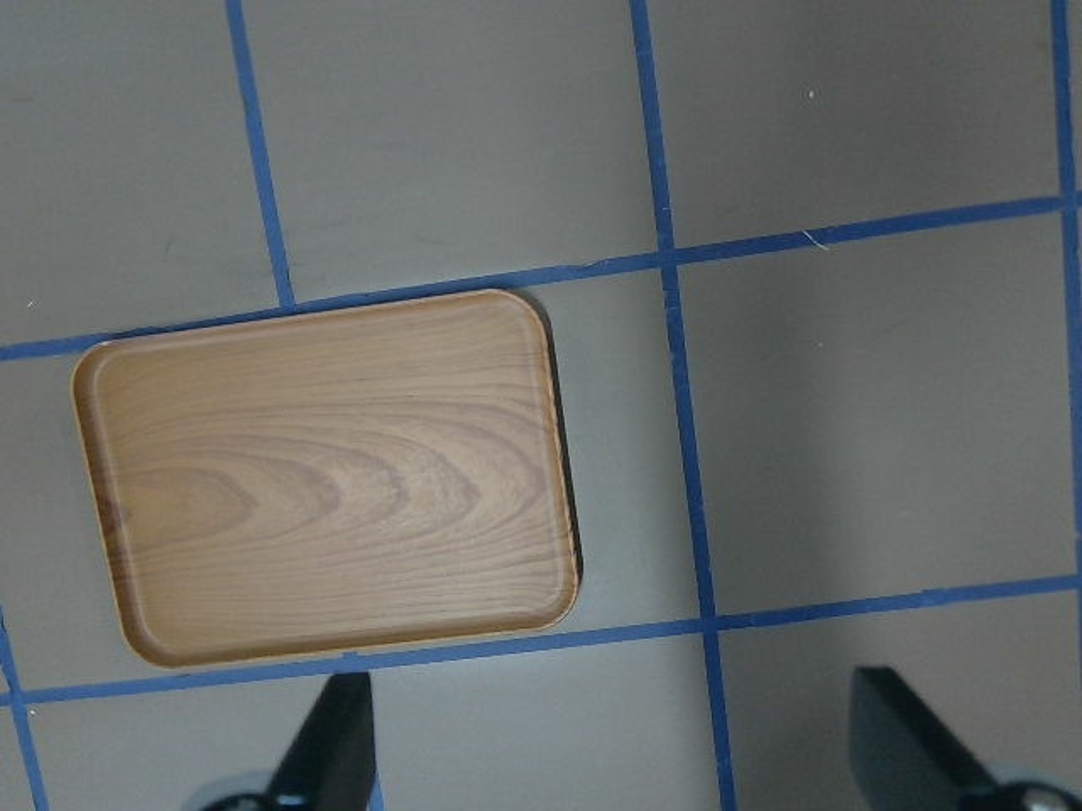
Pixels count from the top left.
[INFO] the tray located at [335, 480] breadth: 12.3 inches.
[INFO] range to the tray located at [335, 480]: 20.3 inches.
